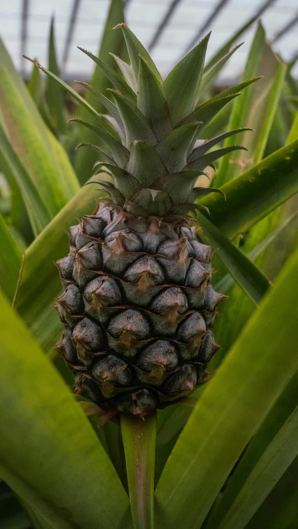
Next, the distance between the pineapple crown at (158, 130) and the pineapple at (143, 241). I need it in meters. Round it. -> Somewhere around 0.08 meters.
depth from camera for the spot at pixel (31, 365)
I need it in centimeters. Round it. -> 28 centimeters or so.
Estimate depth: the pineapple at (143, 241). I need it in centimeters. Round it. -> That's 38 centimeters.
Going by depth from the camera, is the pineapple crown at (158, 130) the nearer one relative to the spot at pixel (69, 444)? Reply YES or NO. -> NO
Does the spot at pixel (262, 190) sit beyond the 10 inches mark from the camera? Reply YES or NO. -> YES
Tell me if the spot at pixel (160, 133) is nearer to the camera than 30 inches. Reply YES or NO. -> YES
